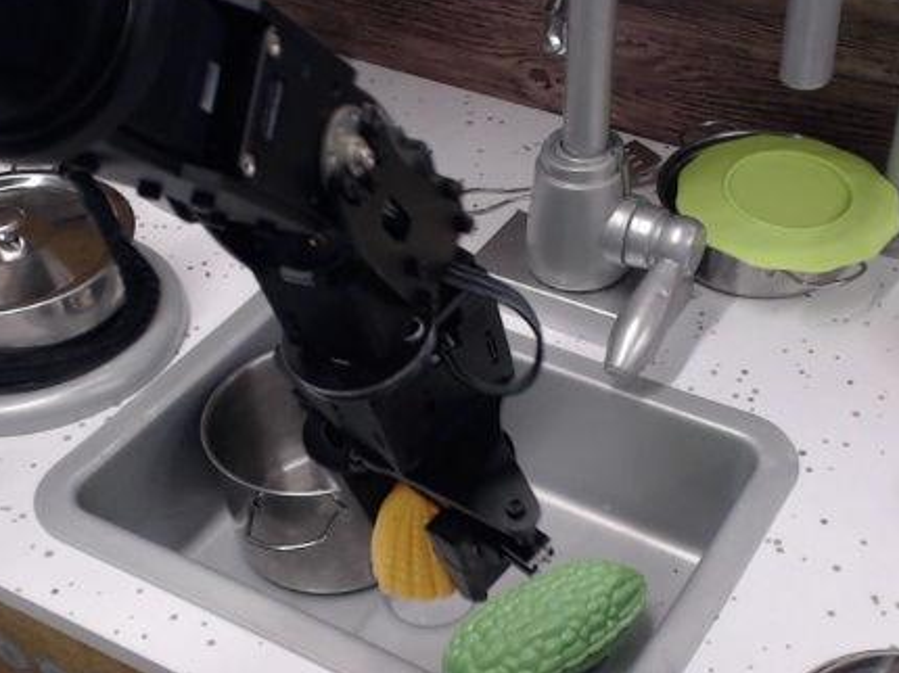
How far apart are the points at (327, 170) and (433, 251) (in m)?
0.048
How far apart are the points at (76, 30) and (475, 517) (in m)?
0.193
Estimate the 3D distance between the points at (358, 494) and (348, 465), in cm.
1.6
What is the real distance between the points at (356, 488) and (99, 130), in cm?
21.4
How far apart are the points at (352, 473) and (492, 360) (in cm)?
6.9
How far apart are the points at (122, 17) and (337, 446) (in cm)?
20.2
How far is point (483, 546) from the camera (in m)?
0.364
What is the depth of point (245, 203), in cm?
24.7
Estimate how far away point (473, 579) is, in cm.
37.6
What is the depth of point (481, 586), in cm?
38.3
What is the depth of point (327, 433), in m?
0.383
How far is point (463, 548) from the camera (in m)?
0.358
